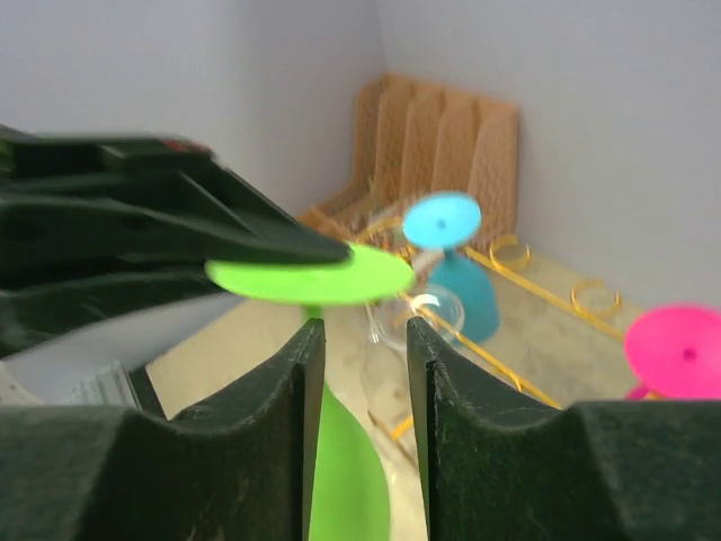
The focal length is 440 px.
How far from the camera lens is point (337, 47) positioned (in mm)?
816

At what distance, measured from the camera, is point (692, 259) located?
597 mm

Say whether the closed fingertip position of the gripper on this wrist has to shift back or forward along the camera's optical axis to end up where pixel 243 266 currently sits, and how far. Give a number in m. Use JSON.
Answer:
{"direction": "forward", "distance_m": 0.022}

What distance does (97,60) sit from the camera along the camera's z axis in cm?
61.3

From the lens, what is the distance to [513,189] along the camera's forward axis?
790mm

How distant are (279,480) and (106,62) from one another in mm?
729

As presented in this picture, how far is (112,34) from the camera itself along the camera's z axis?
0.609 metres

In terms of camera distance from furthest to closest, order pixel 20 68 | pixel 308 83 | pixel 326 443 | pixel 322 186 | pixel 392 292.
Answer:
pixel 322 186 → pixel 308 83 → pixel 20 68 → pixel 326 443 → pixel 392 292

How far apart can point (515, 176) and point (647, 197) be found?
0.224 meters

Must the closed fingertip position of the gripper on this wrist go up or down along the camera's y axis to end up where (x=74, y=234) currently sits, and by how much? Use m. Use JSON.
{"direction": "up", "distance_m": 0.029}

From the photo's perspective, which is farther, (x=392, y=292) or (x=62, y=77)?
(x=62, y=77)

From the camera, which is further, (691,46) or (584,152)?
(584,152)

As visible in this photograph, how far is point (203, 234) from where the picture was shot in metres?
0.163

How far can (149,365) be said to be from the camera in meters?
0.845

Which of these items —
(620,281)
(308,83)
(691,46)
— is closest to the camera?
(691,46)

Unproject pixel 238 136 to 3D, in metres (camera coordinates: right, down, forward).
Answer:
(-0.231, -0.249, 0.786)

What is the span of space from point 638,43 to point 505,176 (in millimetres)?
279

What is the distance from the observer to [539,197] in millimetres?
763

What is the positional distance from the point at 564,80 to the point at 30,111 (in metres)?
0.736

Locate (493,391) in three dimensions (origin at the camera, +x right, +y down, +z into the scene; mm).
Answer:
(24, 22, 83)

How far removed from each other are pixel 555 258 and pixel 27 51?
0.862 metres

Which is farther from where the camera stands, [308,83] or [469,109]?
[308,83]

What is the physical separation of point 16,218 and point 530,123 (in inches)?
27.86

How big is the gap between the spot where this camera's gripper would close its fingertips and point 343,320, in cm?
67.3

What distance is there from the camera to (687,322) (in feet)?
0.976

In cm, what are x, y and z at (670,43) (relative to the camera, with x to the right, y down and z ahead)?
(33.4, -25.7, 48.2)

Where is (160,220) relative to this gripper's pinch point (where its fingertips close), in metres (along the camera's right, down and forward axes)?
(-0.073, -0.036, 0.008)
